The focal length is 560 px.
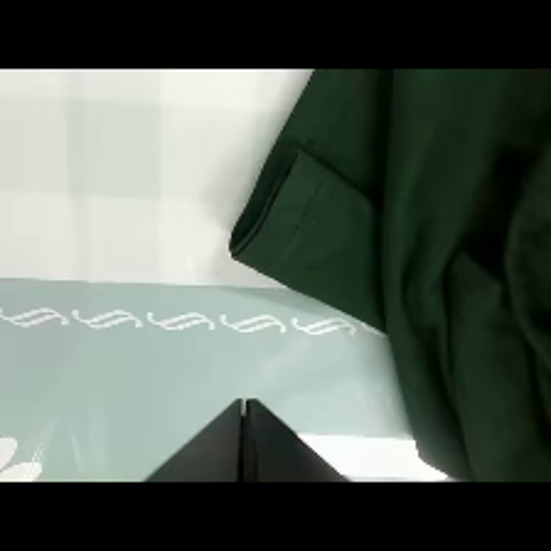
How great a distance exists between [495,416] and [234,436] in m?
0.200

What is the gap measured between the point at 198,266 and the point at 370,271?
0.285 ft

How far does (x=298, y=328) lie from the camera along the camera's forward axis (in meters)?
0.303

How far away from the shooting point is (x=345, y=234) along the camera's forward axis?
276 millimetres

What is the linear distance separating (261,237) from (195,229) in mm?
34

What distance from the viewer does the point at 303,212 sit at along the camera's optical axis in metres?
0.268

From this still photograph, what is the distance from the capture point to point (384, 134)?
0.866ft

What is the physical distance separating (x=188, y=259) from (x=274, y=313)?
0.054 metres

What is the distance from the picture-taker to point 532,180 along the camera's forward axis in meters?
0.264

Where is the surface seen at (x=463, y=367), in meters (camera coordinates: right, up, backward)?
(0.116, -0.032, -0.292)

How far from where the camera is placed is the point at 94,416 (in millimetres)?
313

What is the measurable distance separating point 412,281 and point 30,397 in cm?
20.9

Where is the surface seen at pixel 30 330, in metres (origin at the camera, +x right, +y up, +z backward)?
(-0.107, -0.013, -0.289)

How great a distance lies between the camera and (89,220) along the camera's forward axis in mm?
271

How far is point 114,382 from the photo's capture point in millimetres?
305

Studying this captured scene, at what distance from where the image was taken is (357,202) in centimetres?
27.1

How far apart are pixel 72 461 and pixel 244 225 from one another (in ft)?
0.554

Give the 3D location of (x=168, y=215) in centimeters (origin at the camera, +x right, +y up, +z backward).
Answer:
(-3.4, 4.4, -27.4)
